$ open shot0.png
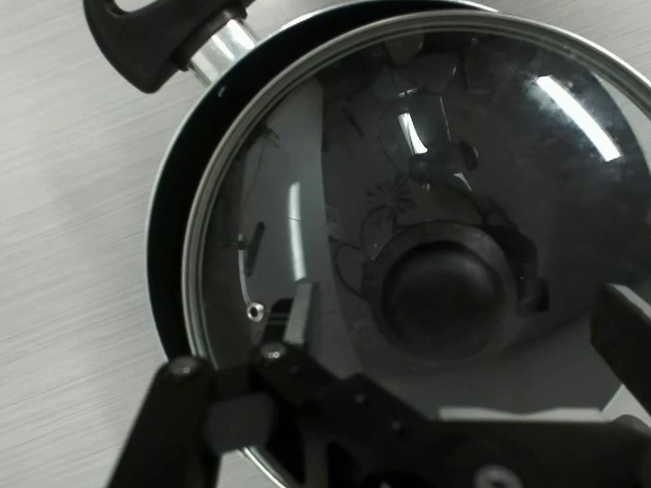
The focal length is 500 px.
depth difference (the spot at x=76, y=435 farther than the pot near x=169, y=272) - 128 millimetres
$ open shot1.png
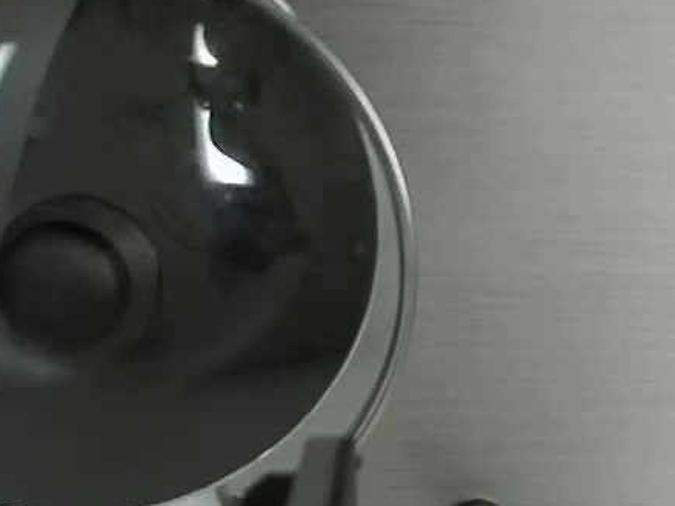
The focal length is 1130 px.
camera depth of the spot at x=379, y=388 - 432 millimetres
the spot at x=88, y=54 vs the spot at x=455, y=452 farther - the spot at x=455, y=452
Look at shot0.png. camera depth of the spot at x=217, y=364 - 247 millimetres
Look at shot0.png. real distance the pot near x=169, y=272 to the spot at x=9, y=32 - 208 millimetres
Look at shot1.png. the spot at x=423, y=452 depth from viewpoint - 600 millimetres
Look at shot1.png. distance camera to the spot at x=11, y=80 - 430 millimetres
